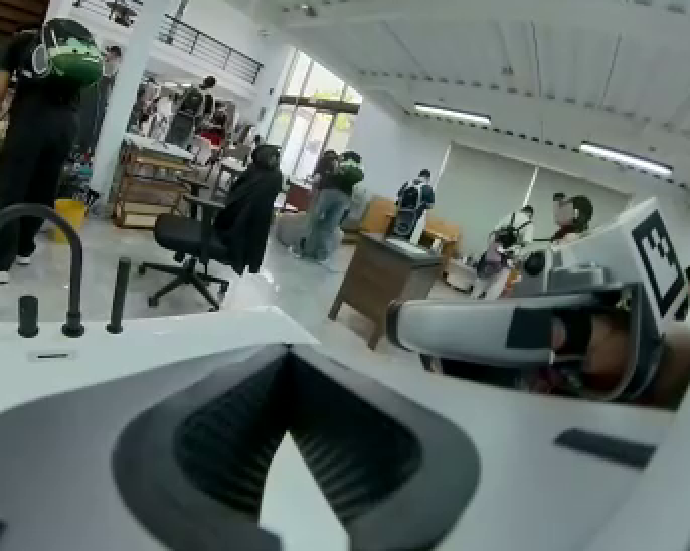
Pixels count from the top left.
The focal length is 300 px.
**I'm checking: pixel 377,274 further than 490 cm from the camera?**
No.

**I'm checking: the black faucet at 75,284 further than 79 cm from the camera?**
No.

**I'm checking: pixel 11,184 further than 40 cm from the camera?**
Yes.

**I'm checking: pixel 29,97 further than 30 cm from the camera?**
Yes.

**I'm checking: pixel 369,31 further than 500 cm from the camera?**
No.

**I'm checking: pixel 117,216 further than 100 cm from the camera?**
Yes.

